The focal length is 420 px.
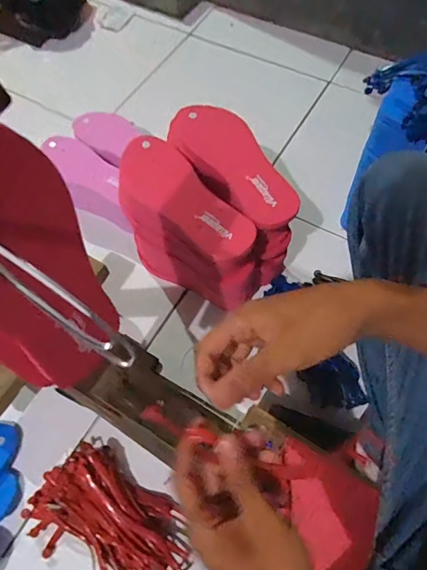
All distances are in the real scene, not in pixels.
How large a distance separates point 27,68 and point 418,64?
35.76 inches

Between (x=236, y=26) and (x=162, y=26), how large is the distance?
190 mm

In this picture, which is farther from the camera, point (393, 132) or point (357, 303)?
point (393, 132)

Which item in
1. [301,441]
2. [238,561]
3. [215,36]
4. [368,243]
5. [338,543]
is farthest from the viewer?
[215,36]

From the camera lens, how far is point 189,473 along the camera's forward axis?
0.976 ft

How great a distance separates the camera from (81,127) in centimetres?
82.7

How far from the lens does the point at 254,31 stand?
42.23 inches

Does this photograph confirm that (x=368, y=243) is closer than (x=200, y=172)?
Yes

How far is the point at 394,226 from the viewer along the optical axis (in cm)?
41.8

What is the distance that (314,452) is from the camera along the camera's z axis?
547 millimetres

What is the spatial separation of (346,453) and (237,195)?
0.371 m

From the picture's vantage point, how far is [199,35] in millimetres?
1058

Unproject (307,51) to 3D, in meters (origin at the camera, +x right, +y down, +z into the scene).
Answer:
(0.230, -0.575, 1.040)

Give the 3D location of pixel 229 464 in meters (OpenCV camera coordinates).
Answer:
(0.011, 0.124, 0.292)

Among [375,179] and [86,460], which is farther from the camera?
[86,460]

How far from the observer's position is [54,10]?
3.430 feet

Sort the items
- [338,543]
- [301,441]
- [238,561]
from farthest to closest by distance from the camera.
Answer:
[301,441] > [338,543] > [238,561]

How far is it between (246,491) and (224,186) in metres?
0.409

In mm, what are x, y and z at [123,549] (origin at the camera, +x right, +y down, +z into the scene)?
(-120, 351, 562)

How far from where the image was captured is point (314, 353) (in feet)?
0.923

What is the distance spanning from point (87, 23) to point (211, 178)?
0.786 m

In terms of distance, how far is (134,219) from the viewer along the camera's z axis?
0.641 m

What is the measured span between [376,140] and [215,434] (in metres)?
0.502
